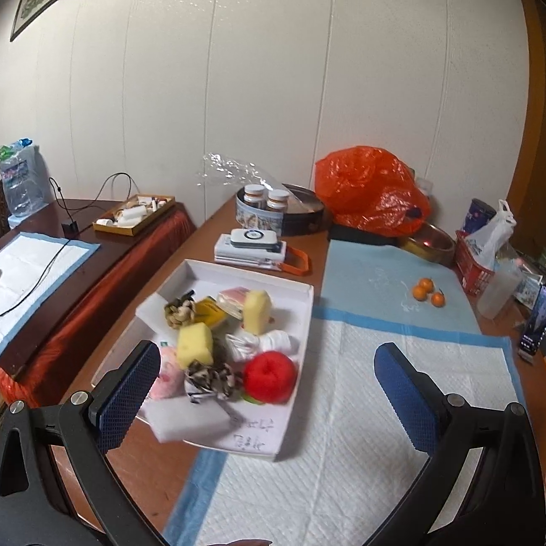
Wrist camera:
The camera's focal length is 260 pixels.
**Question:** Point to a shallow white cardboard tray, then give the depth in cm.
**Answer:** (203, 269), 48.8 centimeters

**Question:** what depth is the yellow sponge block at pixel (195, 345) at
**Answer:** approx. 30.2 centimeters

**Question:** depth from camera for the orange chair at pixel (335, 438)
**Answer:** not visible

